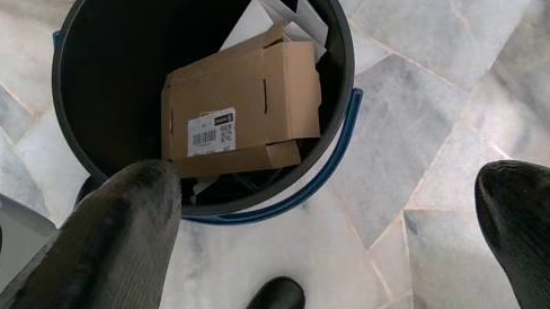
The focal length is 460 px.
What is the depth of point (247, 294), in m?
0.65
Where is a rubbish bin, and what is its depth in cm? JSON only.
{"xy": [160, 10], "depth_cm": 52.3}
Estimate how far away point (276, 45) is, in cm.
48.1
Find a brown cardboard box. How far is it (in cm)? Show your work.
Position in the image: (238, 106)
Edge pixels: (232, 47), (247, 170)
Apparent size = √((247 − 232)² + (170 − 47)²) = 124 px
Actual size ≈ 14.4 cm
Depth = focal length × actual size ÷ apparent size = 460 × 14.4 ÷ 124 = 53.4 cm
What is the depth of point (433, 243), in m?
0.65
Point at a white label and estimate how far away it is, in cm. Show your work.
Position in the image: (211, 132)
Edge pixels: (211, 113), (211, 152)
Apparent size = 152 − 113 = 39 px
Actual size ≈ 4.9 cm
Depth = focal length × actual size ÷ apparent size = 460 × 4.9 ÷ 39 = 57.8 cm
